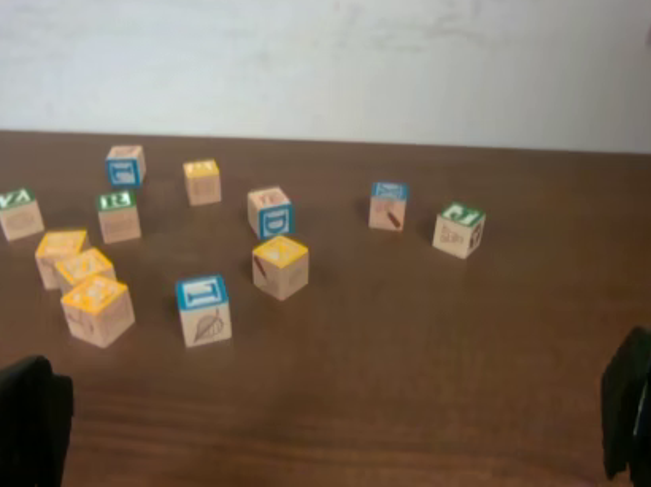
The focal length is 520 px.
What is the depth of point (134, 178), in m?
0.52
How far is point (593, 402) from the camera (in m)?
0.30
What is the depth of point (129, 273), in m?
0.40
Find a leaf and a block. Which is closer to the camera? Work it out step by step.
Leaf: pixel (210, 325), depth: about 33.0 cm
Block: pixel (280, 257), depth: about 36.5 cm
Comparison: 33.0 < 36.5
Answer: leaf
